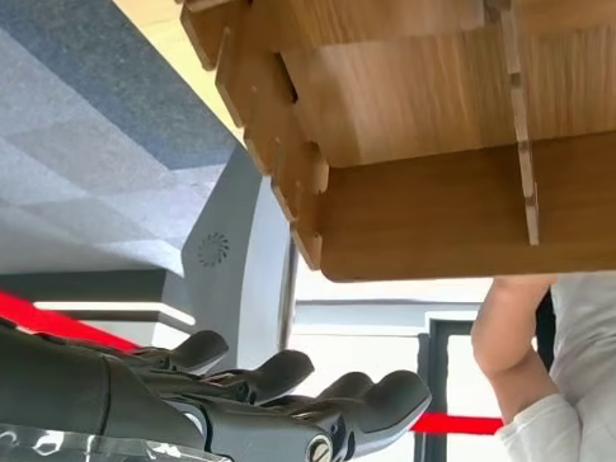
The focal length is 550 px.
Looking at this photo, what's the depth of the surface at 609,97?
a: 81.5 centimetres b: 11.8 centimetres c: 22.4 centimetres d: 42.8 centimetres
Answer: c
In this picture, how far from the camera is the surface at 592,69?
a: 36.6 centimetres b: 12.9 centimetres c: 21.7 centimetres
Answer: c
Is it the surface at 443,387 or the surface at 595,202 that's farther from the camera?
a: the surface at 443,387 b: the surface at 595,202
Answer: a
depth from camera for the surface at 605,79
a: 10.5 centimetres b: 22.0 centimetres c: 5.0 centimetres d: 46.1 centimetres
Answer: b
